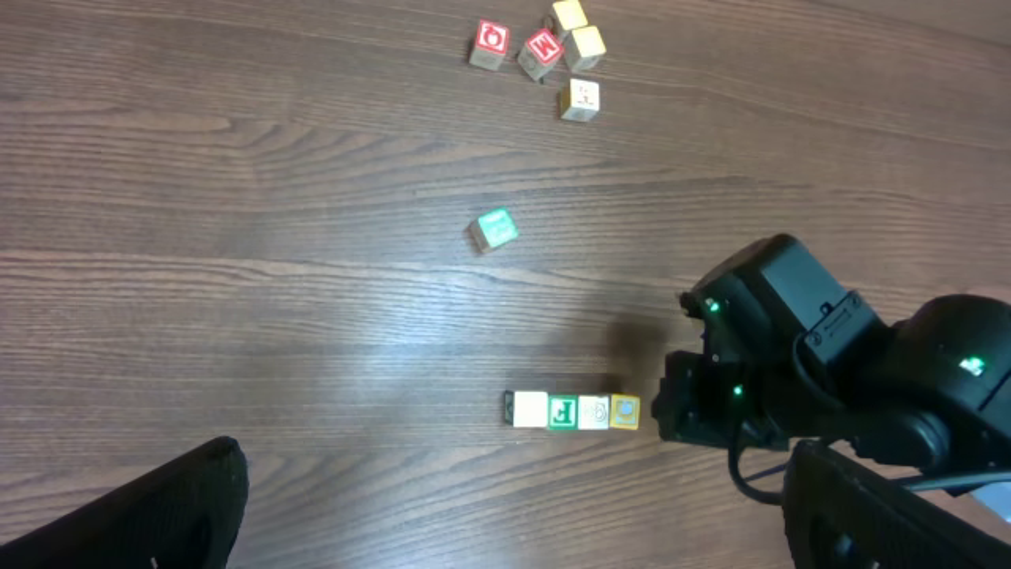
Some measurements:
the pale wooden block at column 580, row 94 grip opening: 0.04 m
